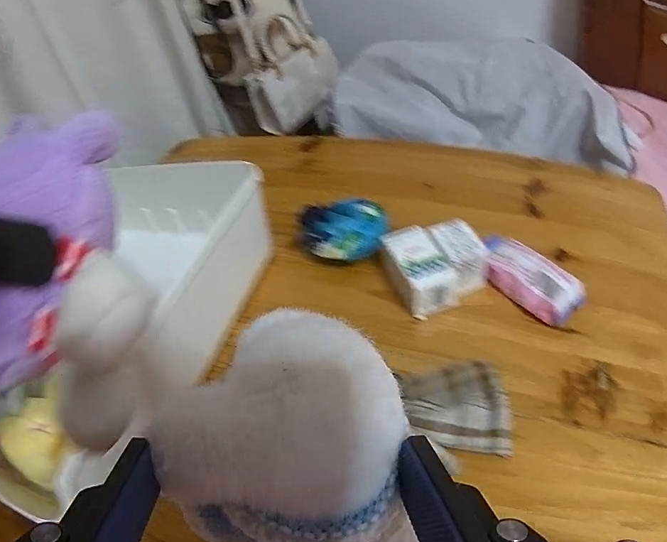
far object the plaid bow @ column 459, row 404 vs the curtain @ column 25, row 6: curtain
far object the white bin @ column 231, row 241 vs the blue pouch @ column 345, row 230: blue pouch
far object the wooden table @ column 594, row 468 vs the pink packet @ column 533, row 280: pink packet
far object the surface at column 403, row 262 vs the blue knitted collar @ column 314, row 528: surface at column 403, row 262
